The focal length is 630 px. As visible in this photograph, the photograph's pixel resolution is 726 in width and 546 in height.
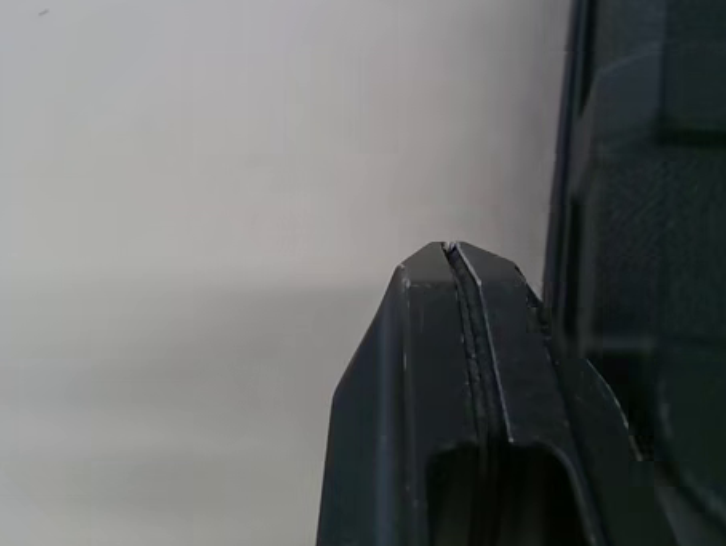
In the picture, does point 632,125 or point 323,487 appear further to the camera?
point 632,125

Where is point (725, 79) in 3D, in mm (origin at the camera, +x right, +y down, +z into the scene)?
(50, -27, 82)

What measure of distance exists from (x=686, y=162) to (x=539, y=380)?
0.039 meters

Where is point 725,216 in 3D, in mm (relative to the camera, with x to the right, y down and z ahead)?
(47, -7, 78)

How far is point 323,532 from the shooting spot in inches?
2.30

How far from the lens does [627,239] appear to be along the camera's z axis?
81 mm

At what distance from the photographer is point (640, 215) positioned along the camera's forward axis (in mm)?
81

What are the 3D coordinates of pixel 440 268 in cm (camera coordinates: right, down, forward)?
(1.0, -0.1, 7.9)

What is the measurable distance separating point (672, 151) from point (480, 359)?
41mm

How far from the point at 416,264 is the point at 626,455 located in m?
0.033

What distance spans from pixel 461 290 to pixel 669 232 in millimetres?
29

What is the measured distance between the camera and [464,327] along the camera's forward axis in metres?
0.069

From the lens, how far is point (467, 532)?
0.063 m

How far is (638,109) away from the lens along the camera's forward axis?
85mm

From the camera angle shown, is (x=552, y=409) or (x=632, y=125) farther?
(x=632, y=125)

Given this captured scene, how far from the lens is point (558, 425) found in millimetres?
61

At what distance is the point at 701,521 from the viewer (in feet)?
0.213

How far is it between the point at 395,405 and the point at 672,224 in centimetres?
4.4

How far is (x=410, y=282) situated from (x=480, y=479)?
0.079ft

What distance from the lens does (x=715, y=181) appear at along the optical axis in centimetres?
7.9
